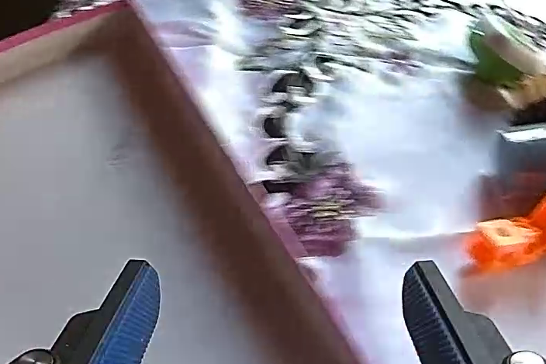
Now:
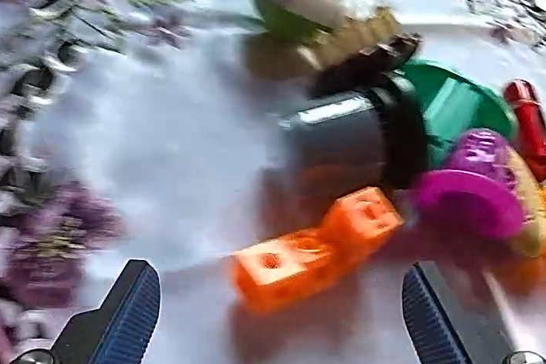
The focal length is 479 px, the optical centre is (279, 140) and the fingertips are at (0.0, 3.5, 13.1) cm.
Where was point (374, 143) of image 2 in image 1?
out of view
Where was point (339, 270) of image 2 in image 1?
[541, 248]
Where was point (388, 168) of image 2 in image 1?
out of view
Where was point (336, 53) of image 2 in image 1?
[537, 93]
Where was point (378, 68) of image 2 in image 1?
out of view
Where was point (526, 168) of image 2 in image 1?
out of view
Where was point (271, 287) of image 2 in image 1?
[503, 250]
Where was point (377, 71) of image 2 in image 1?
out of view
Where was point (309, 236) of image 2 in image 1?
[522, 221]
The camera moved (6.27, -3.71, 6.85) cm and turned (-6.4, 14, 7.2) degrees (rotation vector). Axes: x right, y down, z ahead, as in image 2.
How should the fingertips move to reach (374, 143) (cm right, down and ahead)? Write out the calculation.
In image 1: out of view, so can't triangulate
Depth ≈ 20.6 cm
Right of the camera = (x - centre x) · depth / focal length = (374 - 279) · 20.6 / 479 = 4.1 cm
Down from the camera = (y - centre y) · depth / focal length = (143 - 140) · 20.6 / 479 = 0.1 cm
From the fingertips = (right, down, depth) - fingertips = (4.1, 0.1, 20.6) - (0.0, 3.5, 13.1) = (4.1, -3.4, 7.5) cm
Would closing now pinch that exact spot? no
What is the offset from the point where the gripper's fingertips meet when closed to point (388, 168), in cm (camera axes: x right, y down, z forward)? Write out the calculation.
In image 1: out of view, so can't triangulate
Depth ≈ 21.3 cm
Right of the camera = (x - centre x) · depth / focal length = (388 - 279) · 21.3 / 479 = 4.8 cm
Down from the camera = (y - centre y) · depth / focal length = (168 - 140) · 21.3 / 479 = 1.2 cm
From the fingertips = (right, down, depth) - fingertips = (4.8, 1.2, 21.3) - (0.0, 3.5, 13.1) = (4.8, -2.3, 8.2) cm
Would closing now pinch that exact spot? no
